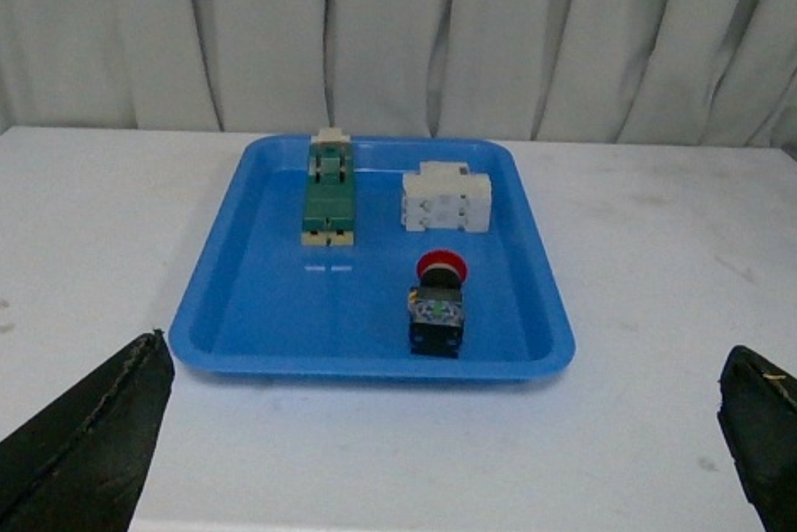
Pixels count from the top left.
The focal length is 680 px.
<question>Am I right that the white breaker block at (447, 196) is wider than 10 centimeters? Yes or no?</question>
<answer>no</answer>
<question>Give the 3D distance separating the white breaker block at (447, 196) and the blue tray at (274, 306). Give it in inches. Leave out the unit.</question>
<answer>6.9</answer>
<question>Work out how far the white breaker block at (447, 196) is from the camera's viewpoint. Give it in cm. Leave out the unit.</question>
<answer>57.7</answer>
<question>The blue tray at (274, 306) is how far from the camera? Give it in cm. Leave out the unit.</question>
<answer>50.6</answer>
